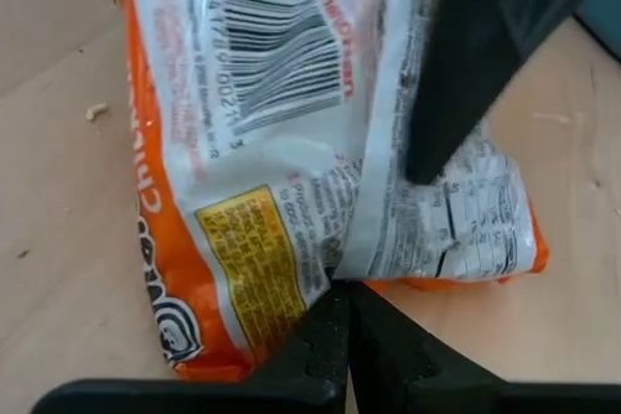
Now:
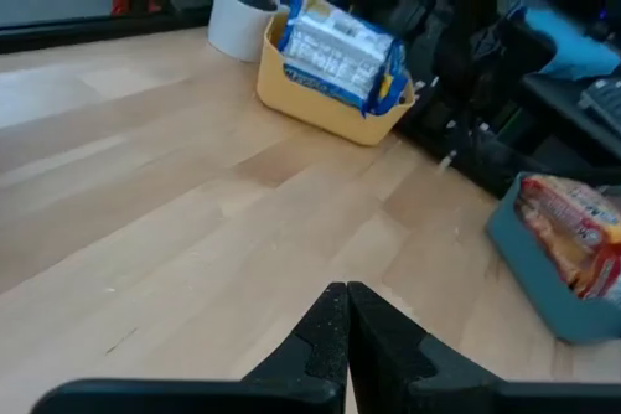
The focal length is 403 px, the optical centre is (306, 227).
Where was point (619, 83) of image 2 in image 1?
out of view
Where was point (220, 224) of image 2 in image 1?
out of view
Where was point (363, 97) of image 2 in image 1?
out of view
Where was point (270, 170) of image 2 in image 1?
out of view
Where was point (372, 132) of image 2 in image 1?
out of view
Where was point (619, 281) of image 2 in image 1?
out of view
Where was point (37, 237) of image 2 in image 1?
out of view
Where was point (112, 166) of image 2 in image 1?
out of view
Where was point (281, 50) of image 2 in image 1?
out of view
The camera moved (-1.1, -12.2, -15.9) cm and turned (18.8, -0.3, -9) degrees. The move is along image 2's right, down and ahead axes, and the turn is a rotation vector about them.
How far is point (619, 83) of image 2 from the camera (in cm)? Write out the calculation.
In image 1: out of view, so can't triangulate
Depth ≈ 104.7 cm
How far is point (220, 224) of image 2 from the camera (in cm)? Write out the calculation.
In image 1: out of view, so can't triangulate
Depth ≈ 36.2 cm
